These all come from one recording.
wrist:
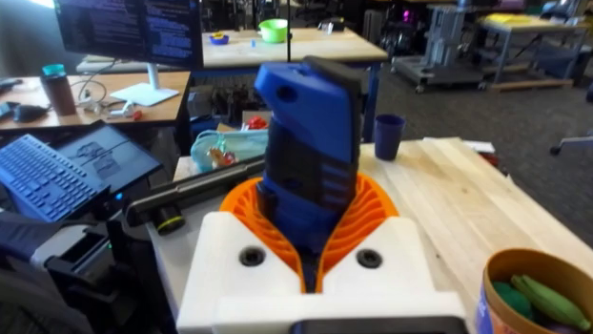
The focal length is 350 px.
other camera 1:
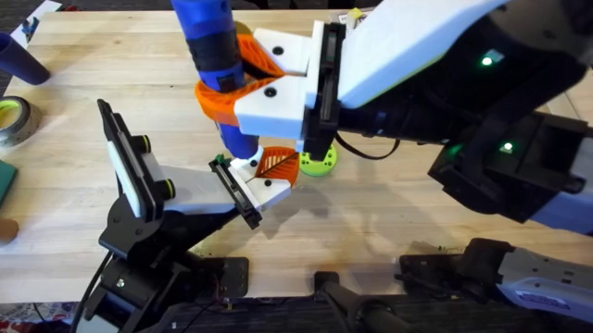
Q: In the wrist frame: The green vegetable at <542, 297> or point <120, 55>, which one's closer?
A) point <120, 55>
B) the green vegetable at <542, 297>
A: B)
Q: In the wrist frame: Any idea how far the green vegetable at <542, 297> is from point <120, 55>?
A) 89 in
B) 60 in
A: B)
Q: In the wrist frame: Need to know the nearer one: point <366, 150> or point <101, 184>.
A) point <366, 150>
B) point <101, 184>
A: B)
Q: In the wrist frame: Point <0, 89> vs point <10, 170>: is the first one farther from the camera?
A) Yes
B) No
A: A)
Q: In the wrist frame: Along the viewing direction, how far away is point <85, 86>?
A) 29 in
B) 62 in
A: B)
